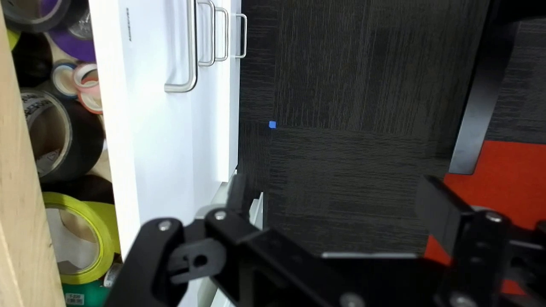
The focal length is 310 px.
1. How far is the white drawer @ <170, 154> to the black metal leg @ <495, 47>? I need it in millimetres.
942
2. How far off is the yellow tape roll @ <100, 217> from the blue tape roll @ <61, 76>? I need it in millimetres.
148
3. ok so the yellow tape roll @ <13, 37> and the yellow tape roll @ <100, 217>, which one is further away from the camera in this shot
yellow tape roll @ <100, 217>
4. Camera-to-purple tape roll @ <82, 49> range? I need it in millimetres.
288
